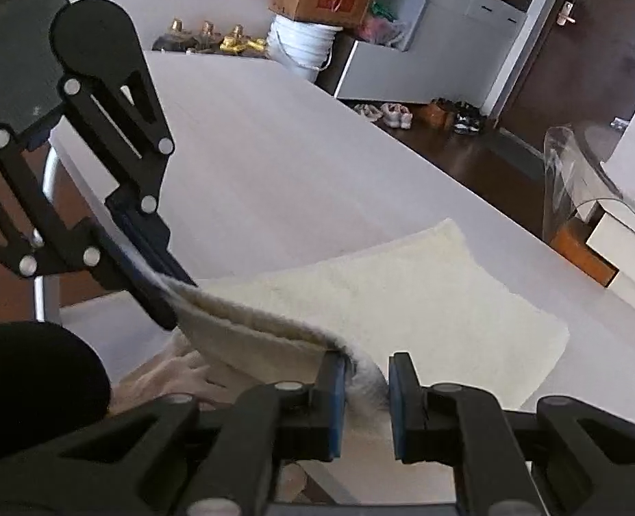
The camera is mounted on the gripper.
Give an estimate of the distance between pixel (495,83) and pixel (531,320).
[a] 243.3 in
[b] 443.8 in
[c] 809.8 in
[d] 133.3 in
[d]
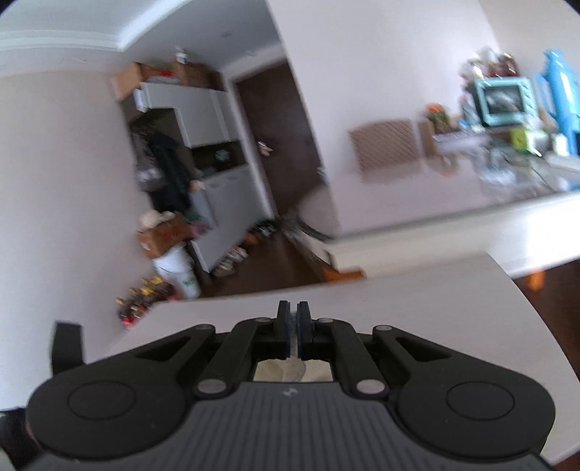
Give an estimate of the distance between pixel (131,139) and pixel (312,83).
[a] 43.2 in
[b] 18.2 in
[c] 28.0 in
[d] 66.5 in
[d]
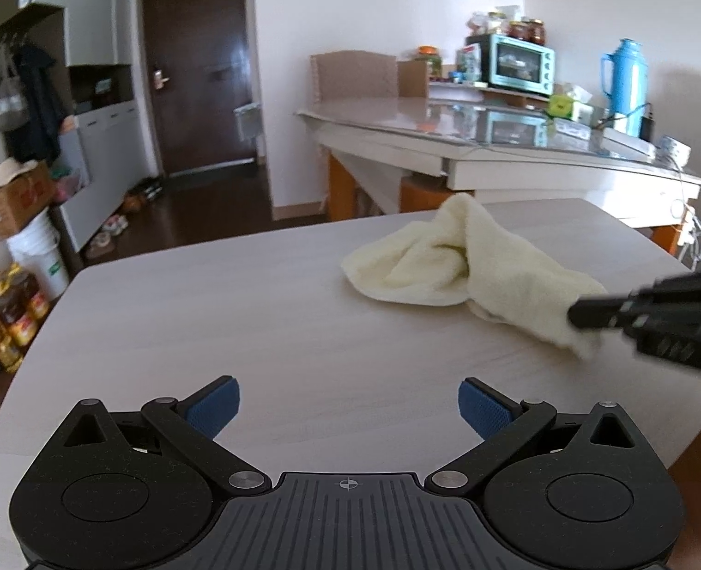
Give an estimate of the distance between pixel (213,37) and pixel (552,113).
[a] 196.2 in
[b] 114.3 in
[b]
